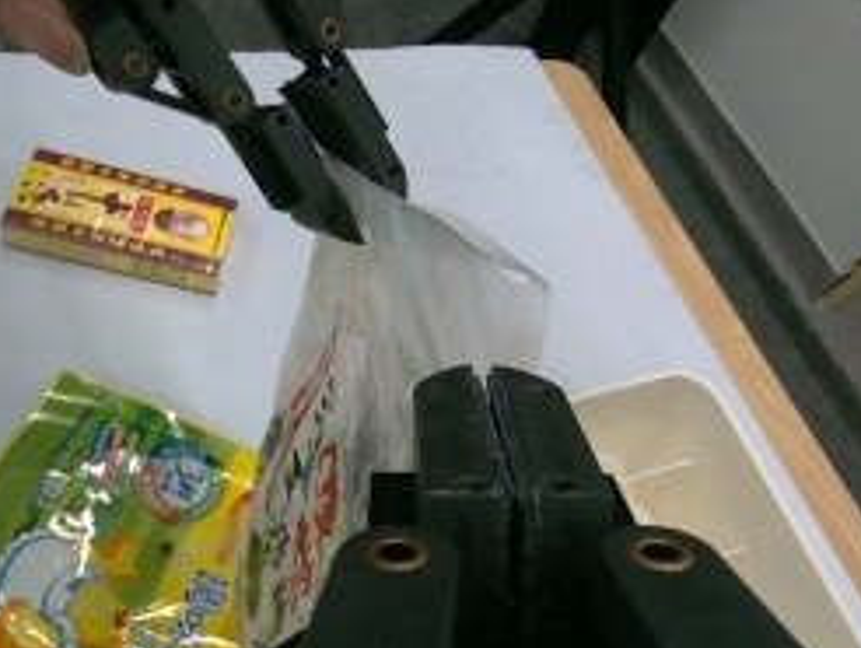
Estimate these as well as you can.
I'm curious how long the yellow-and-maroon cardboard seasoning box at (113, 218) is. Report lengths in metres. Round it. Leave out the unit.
0.12
